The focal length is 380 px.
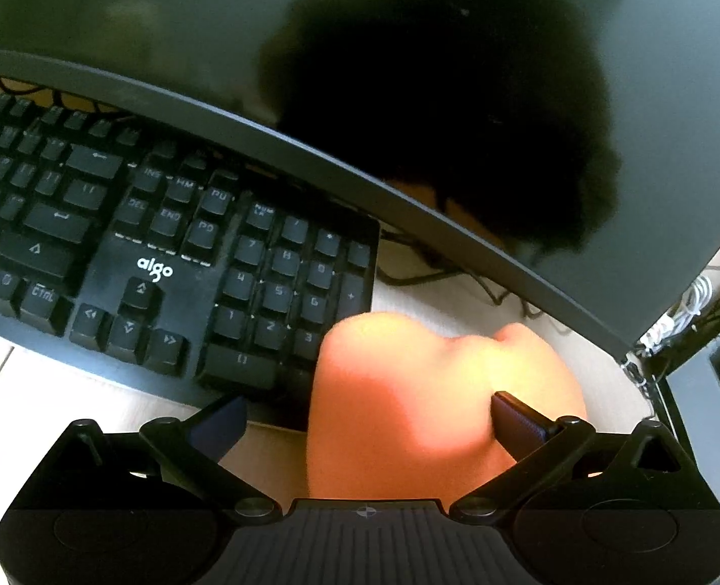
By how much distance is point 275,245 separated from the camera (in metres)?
0.184

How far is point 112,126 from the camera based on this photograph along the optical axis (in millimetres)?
154

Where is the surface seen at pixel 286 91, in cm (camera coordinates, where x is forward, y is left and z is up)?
(13.2, 2.9, 8.1)

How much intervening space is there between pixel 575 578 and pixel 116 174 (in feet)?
0.704

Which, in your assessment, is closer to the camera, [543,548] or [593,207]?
[543,548]

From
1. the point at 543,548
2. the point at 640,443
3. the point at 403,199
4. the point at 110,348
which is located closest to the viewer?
the point at 543,548

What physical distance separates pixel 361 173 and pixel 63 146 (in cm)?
15.6

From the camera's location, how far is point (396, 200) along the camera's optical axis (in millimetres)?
166

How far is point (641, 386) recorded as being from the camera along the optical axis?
0.466 m

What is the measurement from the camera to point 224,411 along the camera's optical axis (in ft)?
0.360

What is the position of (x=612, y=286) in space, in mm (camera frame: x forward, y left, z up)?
(203, -164, 5)

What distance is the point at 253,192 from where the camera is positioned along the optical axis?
18.7 centimetres

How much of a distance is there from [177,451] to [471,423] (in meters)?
0.100

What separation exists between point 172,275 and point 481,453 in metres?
0.147

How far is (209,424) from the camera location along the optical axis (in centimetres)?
10.0

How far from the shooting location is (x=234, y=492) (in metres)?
0.065

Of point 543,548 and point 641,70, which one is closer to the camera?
point 543,548

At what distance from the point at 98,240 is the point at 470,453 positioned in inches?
7.03

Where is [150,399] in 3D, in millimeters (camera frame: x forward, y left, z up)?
(141, 93, -46)

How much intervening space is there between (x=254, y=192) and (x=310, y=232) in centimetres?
3.7

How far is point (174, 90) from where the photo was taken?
126mm

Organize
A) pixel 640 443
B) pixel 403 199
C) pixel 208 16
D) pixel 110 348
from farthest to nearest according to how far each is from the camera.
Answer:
pixel 403 199 > pixel 110 348 > pixel 208 16 > pixel 640 443
